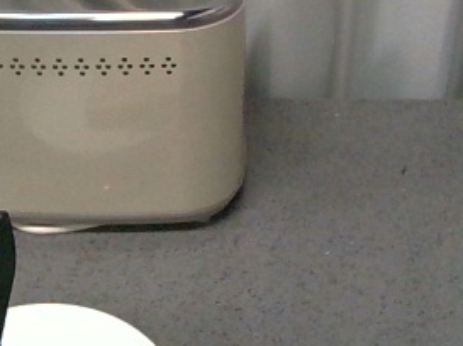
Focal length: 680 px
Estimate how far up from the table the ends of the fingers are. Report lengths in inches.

11.1 in

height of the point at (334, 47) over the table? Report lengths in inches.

1.2 in

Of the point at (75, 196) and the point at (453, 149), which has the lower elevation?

the point at (453, 149)

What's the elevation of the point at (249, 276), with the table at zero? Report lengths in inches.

0.0 in

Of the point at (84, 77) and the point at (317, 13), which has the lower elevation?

the point at (317, 13)

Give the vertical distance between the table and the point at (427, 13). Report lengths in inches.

3.5 in

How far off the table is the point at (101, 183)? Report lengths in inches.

2.1 in

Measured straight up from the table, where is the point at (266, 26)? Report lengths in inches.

2.8 in

